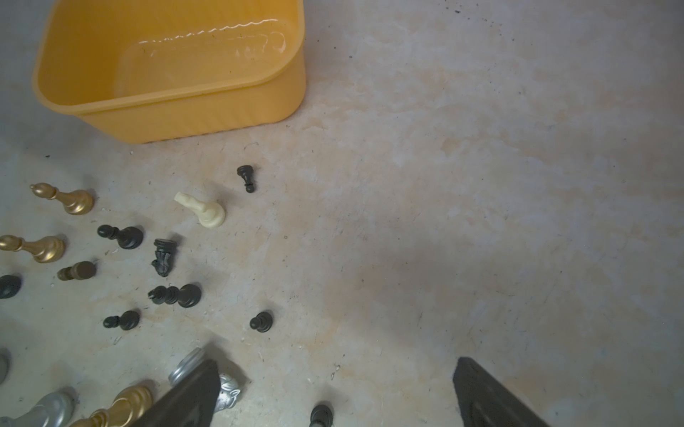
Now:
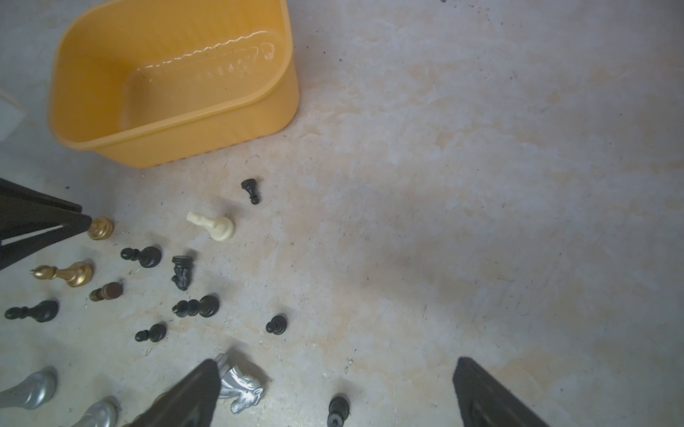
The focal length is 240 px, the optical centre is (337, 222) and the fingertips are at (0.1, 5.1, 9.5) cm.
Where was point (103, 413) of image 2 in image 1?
[57, 405]
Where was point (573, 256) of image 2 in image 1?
[573, 274]
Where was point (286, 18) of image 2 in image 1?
[300, 4]
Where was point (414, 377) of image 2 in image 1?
[404, 388]
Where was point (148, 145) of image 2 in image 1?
[140, 117]
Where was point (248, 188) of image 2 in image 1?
[243, 175]
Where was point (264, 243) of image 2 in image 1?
[256, 234]
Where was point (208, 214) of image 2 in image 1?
[198, 197]
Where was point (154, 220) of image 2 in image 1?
[139, 199]
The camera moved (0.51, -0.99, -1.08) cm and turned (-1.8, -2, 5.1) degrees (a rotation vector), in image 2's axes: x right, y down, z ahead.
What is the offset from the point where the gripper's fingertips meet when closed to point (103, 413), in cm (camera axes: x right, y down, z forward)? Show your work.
In image 1: (57, 405)
Lens distortion: small
Corrected for the turn = (57, 405) rotated by (1.8, 2, -5.1) degrees = (98, 409)
Parallax in x = 98 − 103 = -5 px, too small to triangulate
Depth ≈ 21.4 cm
Right of the camera ≈ -21.1 cm
Down from the camera ≈ 15.9 cm
Offset = (right, down, depth) − fingertips = (-21.1, 15.9, 21.4) − (0.1, 5.1, 9.5) = (-21.2, 10.8, 11.9) cm
Between the fingers? no
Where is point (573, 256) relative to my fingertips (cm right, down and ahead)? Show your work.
In image 1: (573, 274)
Lens distortion: small
Corrected for the turn = (573, 274) rotated by (1.8, 2, -5.1) degrees = (592, 246)
Parallax in x = 592 − 573 = 19 px
Pixels from centre = 592 − 337 = 255 px
Depth = (focal length × move right − pixels from centre × move ahead) ÷ parallax = (240 × 0.51 − 255 × (-1.08)) ÷ 19 = (122.4 − (-275.4)) ÷ 19 = 397.8 ÷ 19 = 20.9 cm
Right of the camera ≈ 20.6 cm
Down from the camera ≈ 2.7 cm
Offset = (right, down, depth) − fingertips = (20.6, 2.7, 20.9) − (0.1, 5.1, 9.5) = (20.5, -2.4, 11.4) cm
Between the fingers? no
